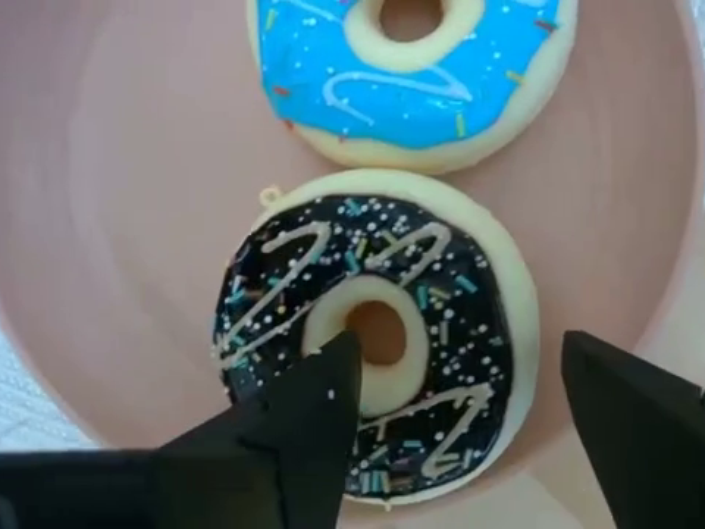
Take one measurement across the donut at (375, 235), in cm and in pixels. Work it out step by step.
Real size ≈ 7.5 cm
Edges: (258, 220), (514, 434)
Size in pixels = √((514 - 258)² + (434 - 220)²) = 334 px
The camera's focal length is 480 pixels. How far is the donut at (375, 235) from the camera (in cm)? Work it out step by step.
Depth = focal length · real size / size in pixels = 480 · 7.5 / 334 = 10.8 cm
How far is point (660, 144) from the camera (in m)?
0.113
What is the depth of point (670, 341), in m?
0.137
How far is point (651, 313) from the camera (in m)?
0.111
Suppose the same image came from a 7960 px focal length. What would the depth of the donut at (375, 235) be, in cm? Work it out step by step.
Depth = focal length · real size / size in pixels = 7960 · 7.5 / 334 = 178.7 cm
